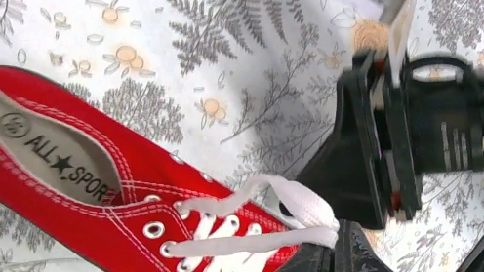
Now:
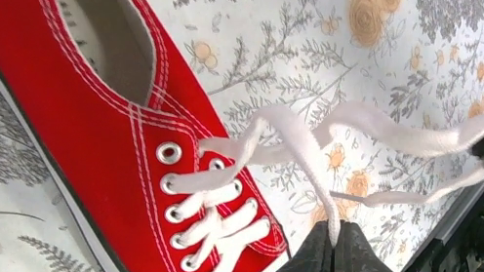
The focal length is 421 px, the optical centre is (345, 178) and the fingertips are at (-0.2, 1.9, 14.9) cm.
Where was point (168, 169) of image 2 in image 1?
[160, 240]
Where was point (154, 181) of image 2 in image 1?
[154, 252]
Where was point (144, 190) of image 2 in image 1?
[151, 260]
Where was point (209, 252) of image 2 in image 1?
out of view
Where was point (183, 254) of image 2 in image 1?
out of view
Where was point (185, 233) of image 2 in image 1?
out of view
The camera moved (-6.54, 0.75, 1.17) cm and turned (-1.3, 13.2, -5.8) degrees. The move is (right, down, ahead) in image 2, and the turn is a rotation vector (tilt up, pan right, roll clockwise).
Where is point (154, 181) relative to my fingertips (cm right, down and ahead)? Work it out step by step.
Match in image 1: (154, 252)
Lens distortion: small
Without the rotation = (154, 252) rotated by (1.3, -13.2, 5.8) degrees = (14, 225)
Shift in x = 14 - 154 = -140 px
Pixels from centre = 14 - 345 = -331 px
Depth = (focal length * move right - pixels from centre * move ahead) / shift = (421 * (-6.54) - (-331) * 1.17) / (-140) = (-2753.34 - (-387.27)) / (-140) = -2366.07 / (-140) = 16.9 cm
Right of the camera = (x - centre x) * depth / focal length = (154 - 345) * 16.9 / 421 = -7.7 cm
Down from the camera = (y - centre y) * depth / focal length = (181 - 178) * 16.9 / 421 = 0.1 cm
Offset = (right, down, depth) - fingertips = (-7.7, 0.1, 16.9) - (-0.2, 1.9, 14.9) = (-7.5, -1.8, 2.0) cm
Between the fingers? no
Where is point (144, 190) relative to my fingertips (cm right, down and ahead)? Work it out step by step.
Match in image 1: (151, 260)
Lens distortion: small
Without the rotation = (151, 260) rotated by (1.3, -13.2, 5.8) degrees = (10, 234)
Shift in x = 10 - 144 = -134 px
Pixels from centre = 10 - 345 = -335 px
Depth = (focal length * move right - pixels from centre * move ahead) / shift = (421 * (-6.54) - (-335) * 1.17) / (-134) = (-2753.34 - (-391.95)) / (-134) = -2361.39 / (-134) = 17.6 cm
Right of the camera = (x - centre x) * depth / focal length = (144 - 345) * 17.6 / 421 = -8.4 cm
Down from the camera = (y - centre y) * depth / focal length = (190 - 178) * 17.6 / 421 = 0.5 cm
Offset = (right, down, depth) - fingertips = (-8.4, 0.5, 17.6) - (-0.2, 1.9, 14.9) = (-8.2, -1.4, 2.7) cm
Between the fingers? no
